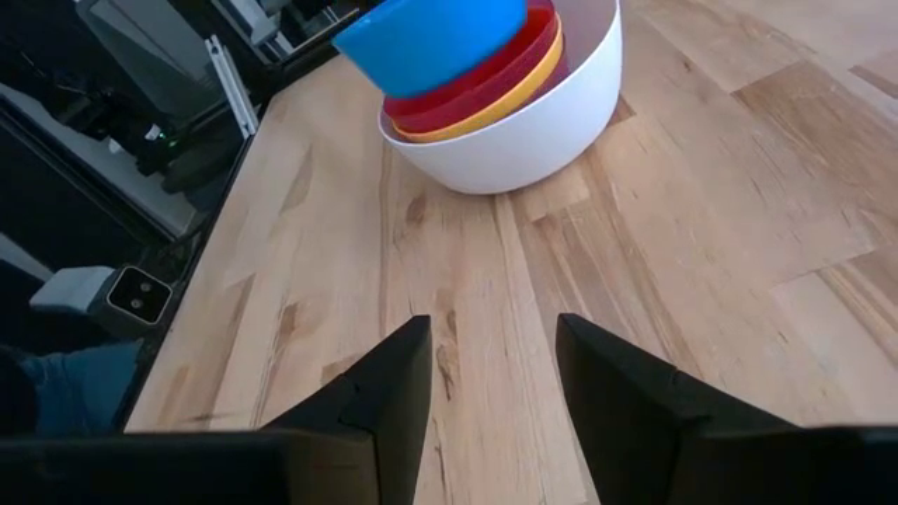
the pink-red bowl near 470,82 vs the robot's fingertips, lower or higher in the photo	Higher
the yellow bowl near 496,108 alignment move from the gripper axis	Right 1.2 cm / up 4.3 cm
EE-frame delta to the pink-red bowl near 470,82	Left 0.1 cm / up 5.7 cm / forward 16.4 cm
